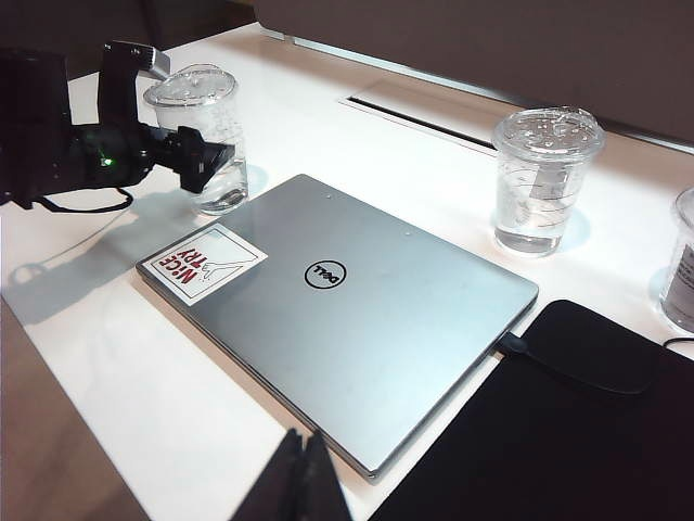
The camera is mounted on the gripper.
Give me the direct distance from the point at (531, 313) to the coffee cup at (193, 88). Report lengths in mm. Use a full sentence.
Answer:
In the real scene, the point at (531, 313) and the coffee cup at (193, 88) are separated by 401 millimetres, point to point.
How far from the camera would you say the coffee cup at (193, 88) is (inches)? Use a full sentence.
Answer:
Measured from the camera, the coffee cup at (193, 88) is 20.1 inches away.
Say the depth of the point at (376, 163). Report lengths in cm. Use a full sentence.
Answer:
The z-distance from the camera to the point at (376, 163) is 66.9 centimetres.
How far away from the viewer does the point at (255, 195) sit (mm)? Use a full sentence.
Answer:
Seen from the camera, the point at (255, 195) lies at a depth of 622 millimetres.
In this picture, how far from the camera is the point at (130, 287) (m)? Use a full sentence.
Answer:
The point at (130, 287) sits 0.500 metres from the camera.
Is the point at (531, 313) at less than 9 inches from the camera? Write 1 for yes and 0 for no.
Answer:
0
